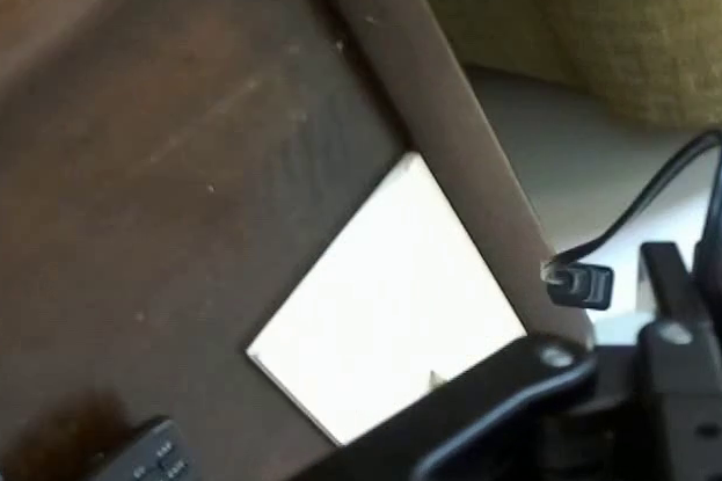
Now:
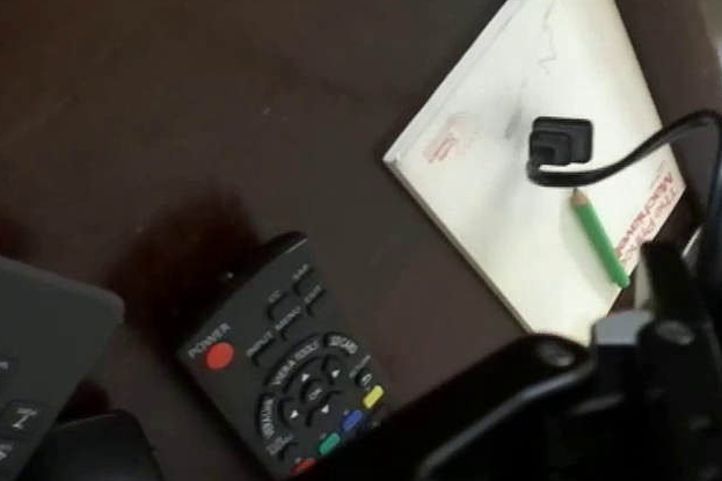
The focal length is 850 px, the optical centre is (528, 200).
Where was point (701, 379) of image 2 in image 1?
on the gripper
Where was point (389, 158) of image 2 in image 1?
[252, 351]
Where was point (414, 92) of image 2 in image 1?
[273, 295]
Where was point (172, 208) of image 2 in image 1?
[53, 401]
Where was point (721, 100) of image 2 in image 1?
hidden
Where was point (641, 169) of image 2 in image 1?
hidden
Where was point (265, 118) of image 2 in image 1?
[138, 323]
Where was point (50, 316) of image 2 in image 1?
out of view
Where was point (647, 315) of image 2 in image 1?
on the gripper
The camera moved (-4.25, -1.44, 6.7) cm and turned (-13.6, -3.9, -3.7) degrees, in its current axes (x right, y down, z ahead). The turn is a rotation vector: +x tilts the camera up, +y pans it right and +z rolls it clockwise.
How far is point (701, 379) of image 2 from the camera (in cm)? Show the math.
Match in image 1: it moves with the camera, so can't triangulate
Depth by eye ~ 11.1 cm
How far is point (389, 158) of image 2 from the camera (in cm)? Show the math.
Match in image 1: (252, 351)
Lens distortion: small
Without the rotation = (252, 351) rotated by (13.6, 3.9, 3.7) degrees = (315, 131)
Parallax in x = 315 - 389 = -74 px
Pixels from centre = 315 - 528 = -213 px
Depth = (focal length * move right - pixels from centre * move ahead) / parallax = (850 * (-4.25) - (-213) * 6.7) / (-74) = (-3612.5 - (-1427.1)) / (-74) = -2185.4 / (-74) = 29.5 cm
